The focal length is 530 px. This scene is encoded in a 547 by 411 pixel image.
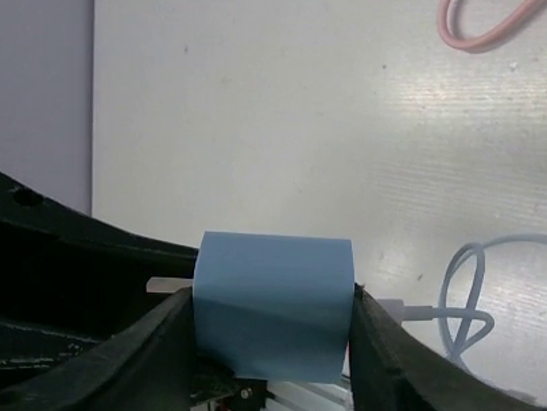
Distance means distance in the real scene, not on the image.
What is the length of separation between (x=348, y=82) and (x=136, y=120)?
345 millimetres

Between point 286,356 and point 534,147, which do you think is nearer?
point 286,356

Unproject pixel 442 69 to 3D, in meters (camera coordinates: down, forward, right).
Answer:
(-0.106, 0.417, 0.133)

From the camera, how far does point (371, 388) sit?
99 millimetres

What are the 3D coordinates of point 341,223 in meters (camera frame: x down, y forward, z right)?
(0.017, 0.491, 0.064)

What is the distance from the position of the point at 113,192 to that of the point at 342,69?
423mm

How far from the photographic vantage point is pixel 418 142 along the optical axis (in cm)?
43.4

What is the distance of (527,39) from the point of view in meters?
0.37

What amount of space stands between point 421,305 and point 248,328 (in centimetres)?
32.9

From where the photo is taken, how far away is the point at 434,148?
0.42 metres

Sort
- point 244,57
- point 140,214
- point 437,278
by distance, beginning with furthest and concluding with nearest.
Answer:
1. point 140,214
2. point 244,57
3. point 437,278

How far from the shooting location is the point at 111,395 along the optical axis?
0.08m

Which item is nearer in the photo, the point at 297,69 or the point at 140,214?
the point at 297,69

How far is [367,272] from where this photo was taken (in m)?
0.47

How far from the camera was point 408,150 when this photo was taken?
1.445 ft

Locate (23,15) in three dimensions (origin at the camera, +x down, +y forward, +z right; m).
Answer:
(-0.250, 0.720, -0.329)

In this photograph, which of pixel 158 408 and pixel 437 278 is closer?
pixel 158 408

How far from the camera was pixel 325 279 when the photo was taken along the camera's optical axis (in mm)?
135

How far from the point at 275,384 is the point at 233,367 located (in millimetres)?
437

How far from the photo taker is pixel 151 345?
10.2cm

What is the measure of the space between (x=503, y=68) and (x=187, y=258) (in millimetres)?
312

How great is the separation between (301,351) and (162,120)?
0.58 m

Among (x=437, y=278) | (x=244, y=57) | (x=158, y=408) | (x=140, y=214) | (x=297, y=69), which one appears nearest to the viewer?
(x=158, y=408)
